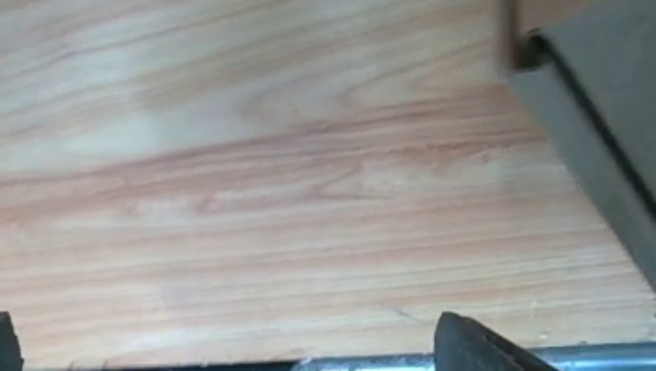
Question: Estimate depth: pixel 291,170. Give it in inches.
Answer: 7.0 in or so.

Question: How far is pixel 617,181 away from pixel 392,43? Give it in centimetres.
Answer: Estimated: 6.1 cm.

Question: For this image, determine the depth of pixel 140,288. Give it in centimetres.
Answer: Depth: 20.6 cm.

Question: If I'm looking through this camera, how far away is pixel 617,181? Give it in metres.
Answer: Estimated at 0.110 m.

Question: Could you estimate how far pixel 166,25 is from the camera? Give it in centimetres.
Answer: 16.1 cm from the camera.

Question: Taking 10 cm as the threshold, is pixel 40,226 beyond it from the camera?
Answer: yes

